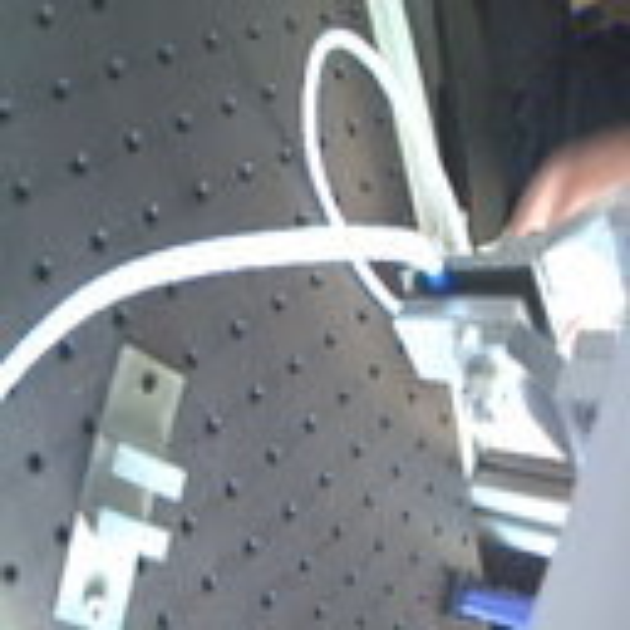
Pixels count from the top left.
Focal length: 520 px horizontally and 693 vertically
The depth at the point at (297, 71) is 10.1 in.
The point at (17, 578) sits 6.8 in from the camera.
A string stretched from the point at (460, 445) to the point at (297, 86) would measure 8.1 in.
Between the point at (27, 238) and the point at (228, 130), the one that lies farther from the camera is the point at (228, 130).
